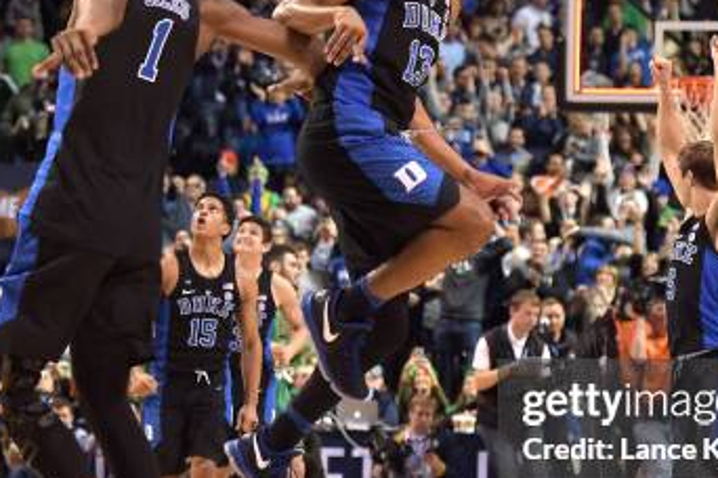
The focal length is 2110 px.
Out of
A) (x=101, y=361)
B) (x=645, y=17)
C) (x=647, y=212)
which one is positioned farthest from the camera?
(x=647, y=212)

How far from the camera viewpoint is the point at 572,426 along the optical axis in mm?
16629

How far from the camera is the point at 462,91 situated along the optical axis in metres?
21.0

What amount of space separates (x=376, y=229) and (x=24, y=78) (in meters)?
15.6

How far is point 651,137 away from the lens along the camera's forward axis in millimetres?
19930

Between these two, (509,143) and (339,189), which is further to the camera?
(509,143)

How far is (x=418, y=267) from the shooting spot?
295 inches

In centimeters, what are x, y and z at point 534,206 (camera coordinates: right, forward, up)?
(158, 1906, 29)

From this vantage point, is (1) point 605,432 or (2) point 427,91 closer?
(1) point 605,432

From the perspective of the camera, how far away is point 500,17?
75.3 feet

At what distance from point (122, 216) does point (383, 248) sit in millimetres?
1245

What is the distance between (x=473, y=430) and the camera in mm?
17386

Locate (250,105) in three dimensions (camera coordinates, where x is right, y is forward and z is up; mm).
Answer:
(-1115, 21809, 1375)

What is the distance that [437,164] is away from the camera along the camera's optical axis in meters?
8.04

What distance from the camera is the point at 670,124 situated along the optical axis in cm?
1050

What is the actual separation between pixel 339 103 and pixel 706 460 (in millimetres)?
3703

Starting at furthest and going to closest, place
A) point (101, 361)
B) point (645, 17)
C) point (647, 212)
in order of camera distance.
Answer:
point (647, 212) → point (645, 17) → point (101, 361)

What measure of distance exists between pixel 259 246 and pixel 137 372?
6.39 ft

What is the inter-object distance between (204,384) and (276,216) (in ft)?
23.9

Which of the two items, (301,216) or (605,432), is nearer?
(605,432)

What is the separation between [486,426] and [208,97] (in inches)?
271

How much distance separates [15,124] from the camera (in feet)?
71.3

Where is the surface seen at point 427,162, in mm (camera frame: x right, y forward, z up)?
(242, 7500, 272)
